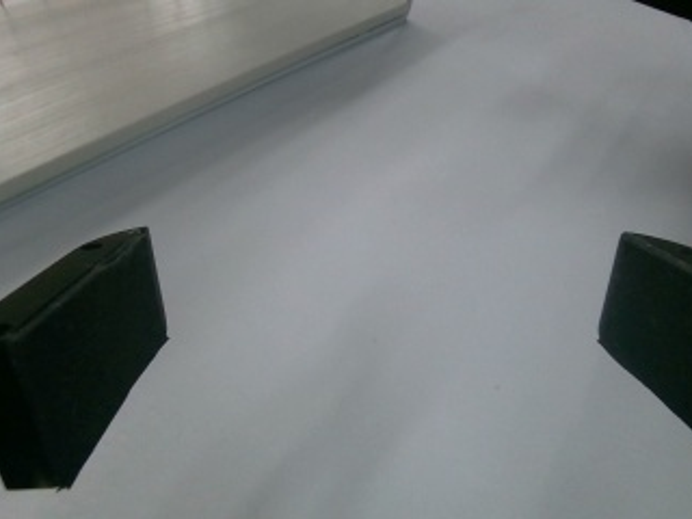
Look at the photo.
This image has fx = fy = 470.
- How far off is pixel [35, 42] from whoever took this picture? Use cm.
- Around 28.1cm.
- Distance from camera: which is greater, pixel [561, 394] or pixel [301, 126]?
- The more distant is pixel [301, 126].
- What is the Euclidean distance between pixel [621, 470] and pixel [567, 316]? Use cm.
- Around 6.8cm, point to point.
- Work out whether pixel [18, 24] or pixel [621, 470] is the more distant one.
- Pixel [18, 24] is further away.
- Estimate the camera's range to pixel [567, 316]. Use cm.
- Depth: 21.7cm.
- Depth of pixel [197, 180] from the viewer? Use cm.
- Its depth is about 24.5cm.
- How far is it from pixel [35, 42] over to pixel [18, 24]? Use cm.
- My estimate is 2.5cm.
